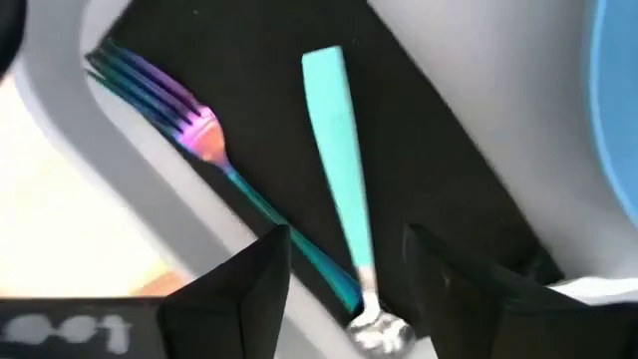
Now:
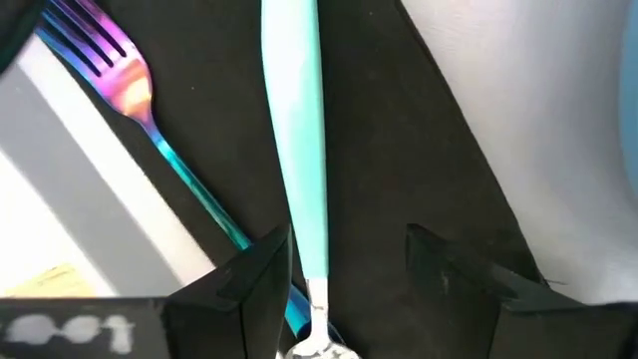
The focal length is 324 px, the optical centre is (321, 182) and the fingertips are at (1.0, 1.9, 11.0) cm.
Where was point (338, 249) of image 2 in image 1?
[380, 242]
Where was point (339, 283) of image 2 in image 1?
[384, 269]
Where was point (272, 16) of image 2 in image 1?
[314, 81]
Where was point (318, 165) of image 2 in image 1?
[357, 182]
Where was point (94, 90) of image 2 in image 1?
[179, 144]
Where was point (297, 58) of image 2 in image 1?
[334, 112]
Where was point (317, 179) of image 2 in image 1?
[359, 192]
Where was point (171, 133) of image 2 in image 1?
[244, 170]
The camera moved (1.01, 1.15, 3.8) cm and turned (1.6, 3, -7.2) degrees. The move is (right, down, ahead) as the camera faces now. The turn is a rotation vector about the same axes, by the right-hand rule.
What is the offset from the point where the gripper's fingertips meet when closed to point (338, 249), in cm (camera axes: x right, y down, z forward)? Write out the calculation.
Same point in image 1: (380, 242)
Lens distortion: small
With the camera's turn undone = (380, 242) rotated by (-1.6, -3, 7.2) degrees = (354, 257)
Shift in x = 354 - 338 = 16 px
Pixels from centre = 354 - 321 = 33 px
Depth = (focal length * move right - pixels from centre * move ahead) / shift = (324 * 1.01 - 33 * 3.8) / 16 = (327.24 - 125.4) / 16 = 201.84 / 16 = 12.6 cm
Right of the camera = (x - centre x) * depth / focal length = (338 - 321) * 12.6 / 324 = 0.7 cm
Down from the camera = (y - centre y) * depth / focal length = (249 - 182) * 12.6 / 324 = 2.6 cm
Offset = (right, down, depth) - fingertips = (0.7, 2.6, 12.6) - (1.0, 1.9, 11.0) = (-0.3, 0.7, 1.6) cm
If I closed now, would that point be between the fingertips? maybe
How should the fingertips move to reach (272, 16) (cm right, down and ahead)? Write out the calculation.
Same point in image 1: (314, 81)
Lens distortion: small
With the camera's turn undone = (314, 81) rotated by (-1.6, -3, 7.2) degrees = (309, 90)
Shift in y = 90 - 16 = 74 px
Pixels from centre = 90 - 182 = -92 px
Depth = (focal length * move down - pixels from centre * move ahead) / shift = (324 * 1.15 - (-92) * 3.8) / 74 = (372.6 - (-349.6)) / 74 = 722.2 / 74 = 9.8 cm
Right of the camera = (x - centre x) * depth / focal length = (272 - 321) * 9.8 / 324 = -1.5 cm
Down from the camera = (y - centre y) * depth / focal length = (16 - 182) * 9.8 / 324 = -5.0 cm
Offset = (right, down, depth) - fingertips = (-1.5, -5.0, 9.8) - (1.0, 1.9, 11.0) = (-2.5, -6.9, -1.2) cm
If I closed now, would that point be between the fingertips? no
